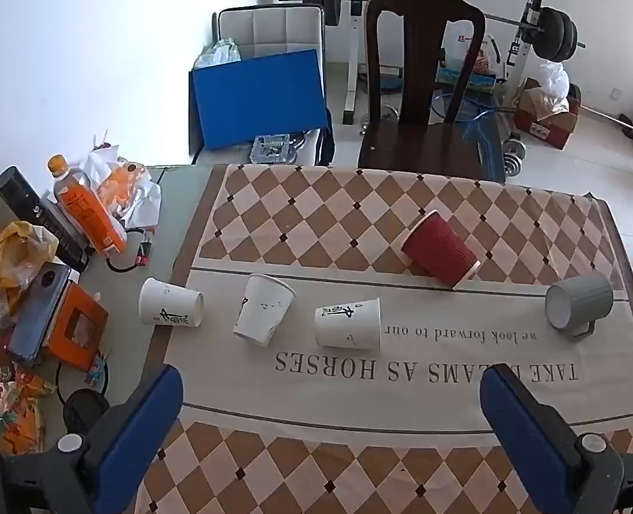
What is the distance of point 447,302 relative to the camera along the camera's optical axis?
548 millimetres

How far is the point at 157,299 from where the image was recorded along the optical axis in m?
0.501

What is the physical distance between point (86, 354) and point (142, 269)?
189mm

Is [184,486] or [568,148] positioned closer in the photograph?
[184,486]

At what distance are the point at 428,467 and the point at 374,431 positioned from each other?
92mm

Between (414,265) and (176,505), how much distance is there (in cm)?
52.8

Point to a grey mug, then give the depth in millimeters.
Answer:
(579, 304), 449 millimeters

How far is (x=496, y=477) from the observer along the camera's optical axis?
0.391 m

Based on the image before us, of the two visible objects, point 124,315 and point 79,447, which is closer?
point 79,447

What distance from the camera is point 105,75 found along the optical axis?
636 mm

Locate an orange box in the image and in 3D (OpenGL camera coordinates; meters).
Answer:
(76, 327), at (-0.378, -0.109, -0.472)

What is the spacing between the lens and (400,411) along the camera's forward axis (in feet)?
1.509

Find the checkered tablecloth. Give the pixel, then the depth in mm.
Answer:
[327, 486], 408 mm

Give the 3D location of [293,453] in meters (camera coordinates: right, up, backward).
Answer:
(-0.032, -0.263, -0.436)

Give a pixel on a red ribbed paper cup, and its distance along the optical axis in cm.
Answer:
(439, 250), 52.6 cm

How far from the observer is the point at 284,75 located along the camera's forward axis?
1128 millimetres

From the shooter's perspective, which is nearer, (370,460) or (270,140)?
(370,460)

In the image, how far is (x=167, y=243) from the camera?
2.087 ft

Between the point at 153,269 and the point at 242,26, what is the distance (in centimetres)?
103.6

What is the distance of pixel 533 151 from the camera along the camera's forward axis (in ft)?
5.989

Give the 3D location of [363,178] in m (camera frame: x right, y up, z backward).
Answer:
(0.092, 0.156, -0.700)

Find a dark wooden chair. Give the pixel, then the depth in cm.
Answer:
[415, 97], 122.1 cm

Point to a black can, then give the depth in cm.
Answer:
(38,215), 47.1 cm
